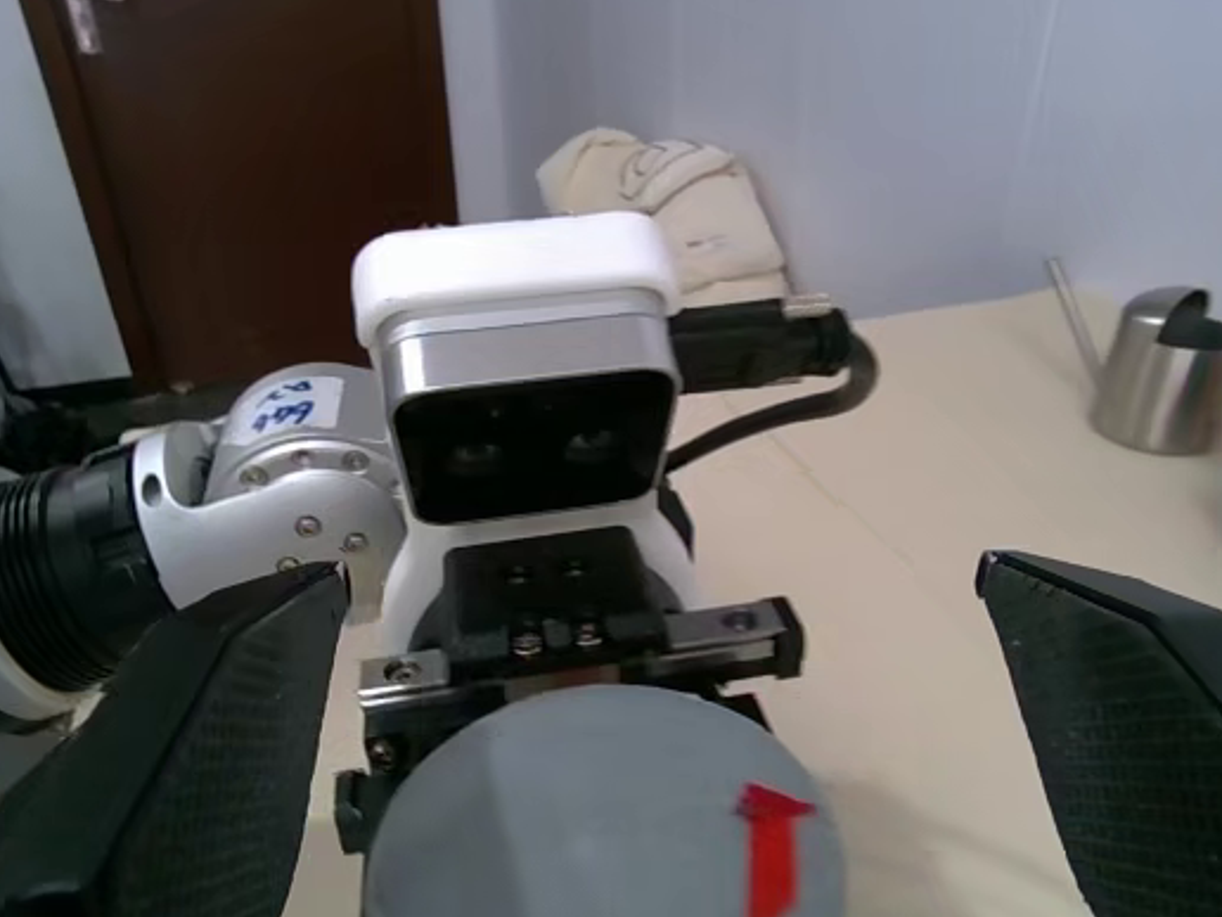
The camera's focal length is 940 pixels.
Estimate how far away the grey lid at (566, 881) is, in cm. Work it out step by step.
Actual size ≈ 4.4 cm
Edge pixels: (368, 881), (841, 881)
Size in the image = 841 - 368 = 473 px
Depth = focal length · actual size / size in the image = 940 · 4.4 / 473 = 8.7 cm
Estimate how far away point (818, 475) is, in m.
0.564
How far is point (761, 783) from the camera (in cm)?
9.4
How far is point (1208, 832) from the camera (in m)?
0.067
